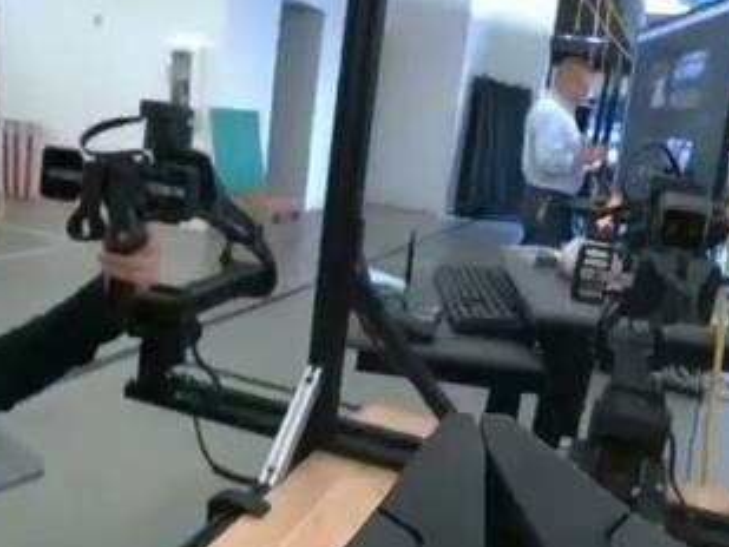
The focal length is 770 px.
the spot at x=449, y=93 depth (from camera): 5.94 m
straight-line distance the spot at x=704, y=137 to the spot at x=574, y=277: 0.33 m
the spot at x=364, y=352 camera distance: 1.22 m
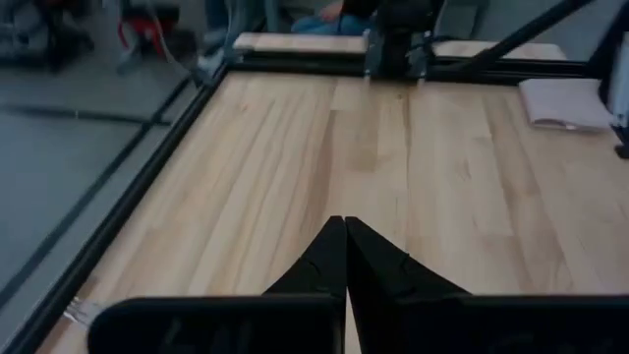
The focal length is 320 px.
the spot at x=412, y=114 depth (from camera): 0.57 m
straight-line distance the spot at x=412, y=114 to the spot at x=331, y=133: 0.15 m
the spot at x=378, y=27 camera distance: 0.58 m
